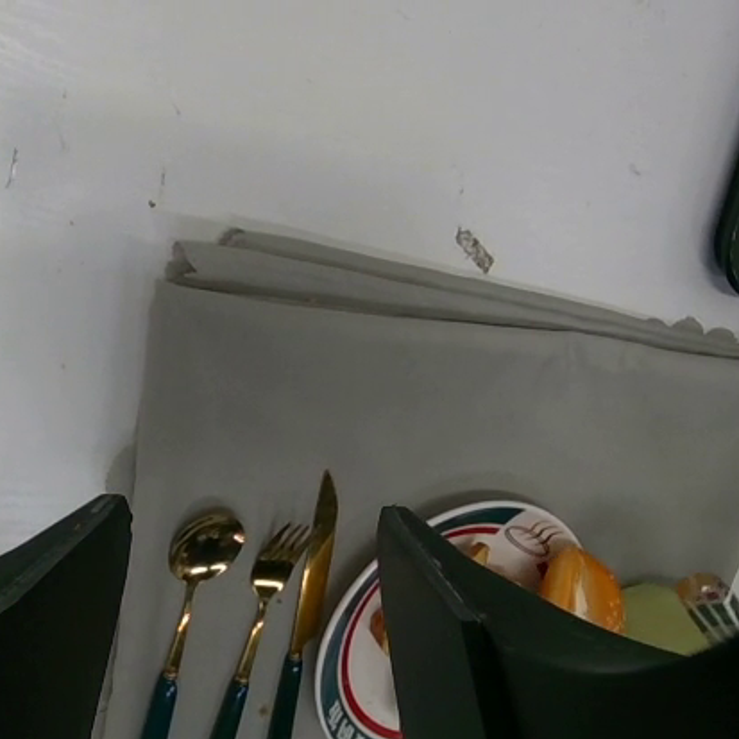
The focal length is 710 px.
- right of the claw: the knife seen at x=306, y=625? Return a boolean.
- True
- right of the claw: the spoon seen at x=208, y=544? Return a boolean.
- False
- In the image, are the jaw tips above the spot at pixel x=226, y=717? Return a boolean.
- True
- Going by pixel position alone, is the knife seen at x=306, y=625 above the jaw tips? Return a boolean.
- False
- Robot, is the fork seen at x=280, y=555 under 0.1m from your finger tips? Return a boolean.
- False
